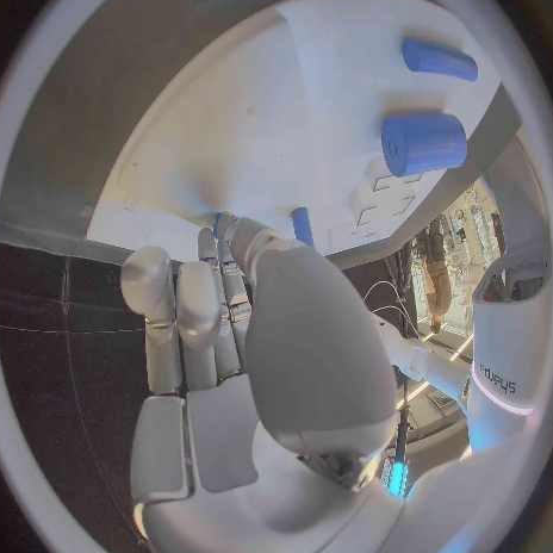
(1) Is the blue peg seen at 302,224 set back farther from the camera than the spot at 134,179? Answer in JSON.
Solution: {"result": true}
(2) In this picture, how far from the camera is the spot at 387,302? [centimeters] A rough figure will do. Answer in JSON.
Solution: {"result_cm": 70}
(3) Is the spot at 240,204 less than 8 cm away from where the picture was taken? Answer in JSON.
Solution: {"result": false}
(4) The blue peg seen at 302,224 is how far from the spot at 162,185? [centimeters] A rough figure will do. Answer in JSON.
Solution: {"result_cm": 12}
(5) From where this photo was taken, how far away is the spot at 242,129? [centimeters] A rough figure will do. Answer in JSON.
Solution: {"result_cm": 7}
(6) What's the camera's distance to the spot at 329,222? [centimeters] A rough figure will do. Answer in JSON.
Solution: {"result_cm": 21}
